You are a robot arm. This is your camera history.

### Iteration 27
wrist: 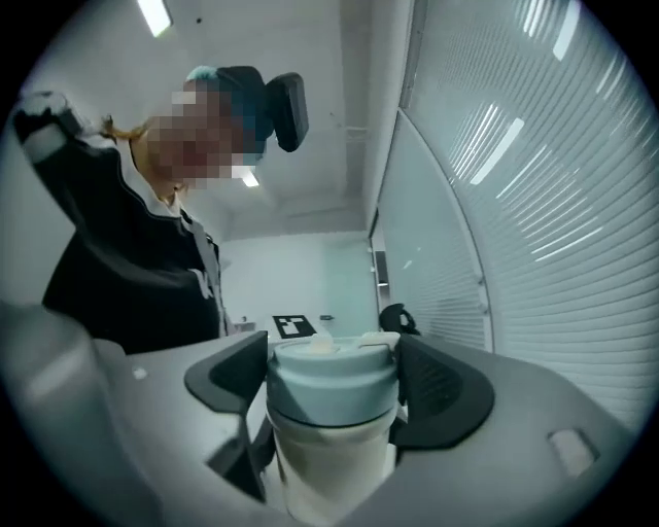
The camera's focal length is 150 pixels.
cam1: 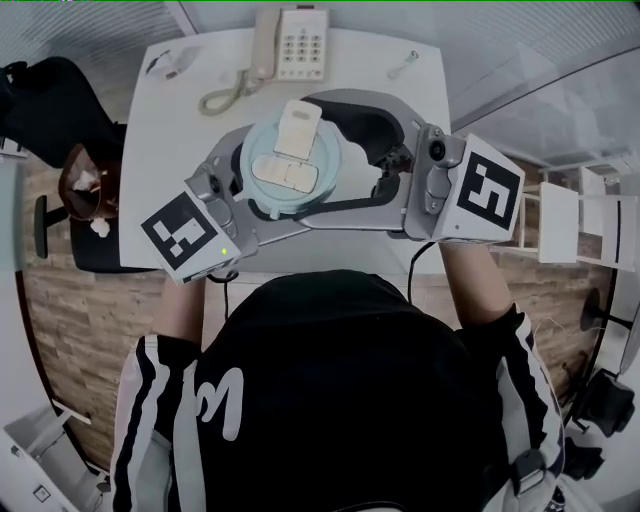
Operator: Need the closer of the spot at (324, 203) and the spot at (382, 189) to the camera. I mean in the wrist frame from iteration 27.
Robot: the spot at (382, 189)

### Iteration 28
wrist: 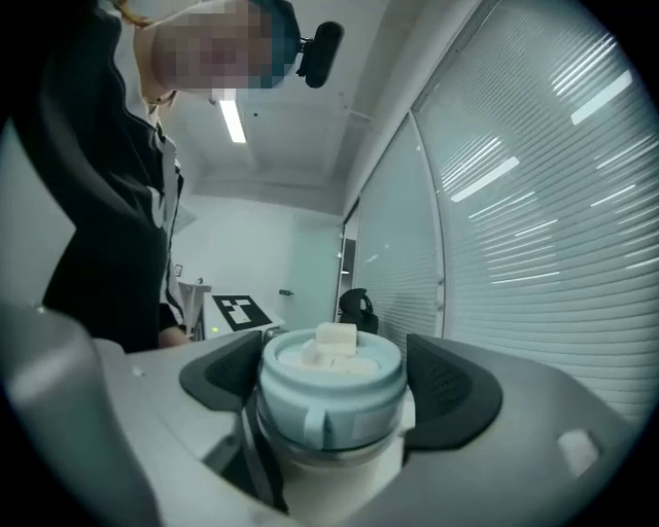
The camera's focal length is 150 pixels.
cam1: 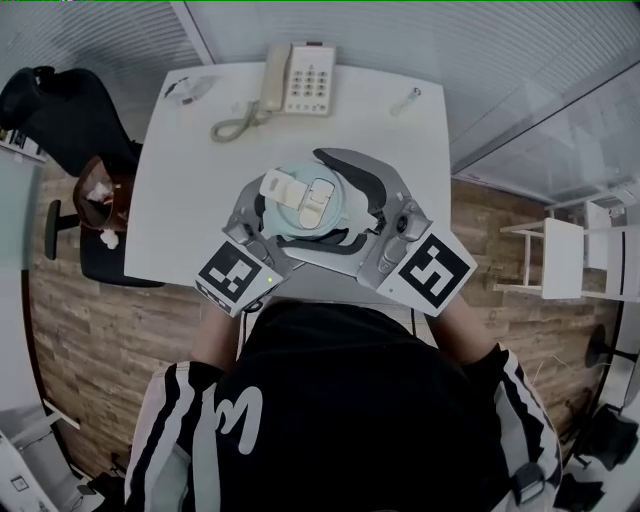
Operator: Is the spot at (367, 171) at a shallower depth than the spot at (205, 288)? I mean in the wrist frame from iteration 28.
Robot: yep
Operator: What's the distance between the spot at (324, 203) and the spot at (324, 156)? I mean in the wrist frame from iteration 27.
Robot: approx. 3.0 ft
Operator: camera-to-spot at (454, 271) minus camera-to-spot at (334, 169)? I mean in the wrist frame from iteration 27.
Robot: approx. -6.3 ft
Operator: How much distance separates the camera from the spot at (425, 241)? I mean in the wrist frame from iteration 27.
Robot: approx. 2.6 ft
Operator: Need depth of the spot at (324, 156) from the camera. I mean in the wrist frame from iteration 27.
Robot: approx. 7.4 ft
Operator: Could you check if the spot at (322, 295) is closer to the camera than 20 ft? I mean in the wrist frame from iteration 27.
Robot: yep
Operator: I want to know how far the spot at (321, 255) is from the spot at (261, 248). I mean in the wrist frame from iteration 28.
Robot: approx. 3.3 ft
